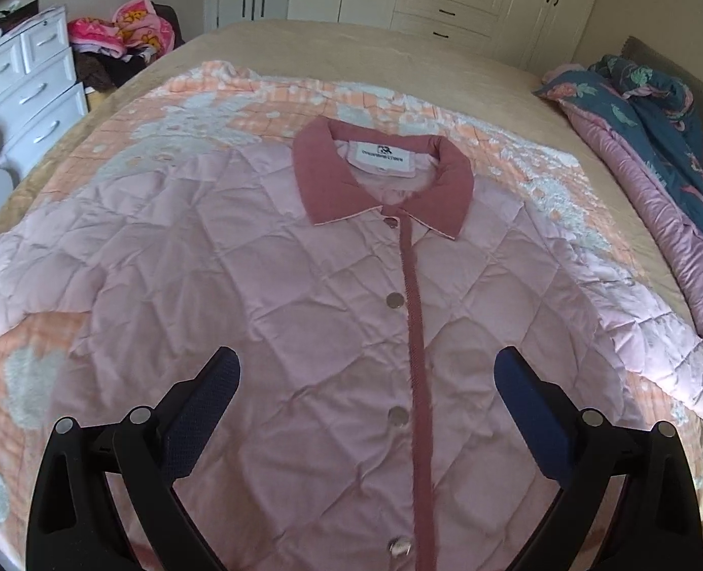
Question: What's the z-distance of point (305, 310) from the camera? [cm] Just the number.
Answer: 24.4

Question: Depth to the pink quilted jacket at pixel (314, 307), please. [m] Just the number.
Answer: 0.248

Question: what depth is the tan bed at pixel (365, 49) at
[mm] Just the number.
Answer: 783

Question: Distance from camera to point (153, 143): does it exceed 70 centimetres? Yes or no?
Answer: no

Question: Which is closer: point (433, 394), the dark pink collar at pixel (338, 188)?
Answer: point (433, 394)

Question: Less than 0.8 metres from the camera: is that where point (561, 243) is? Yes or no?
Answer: yes

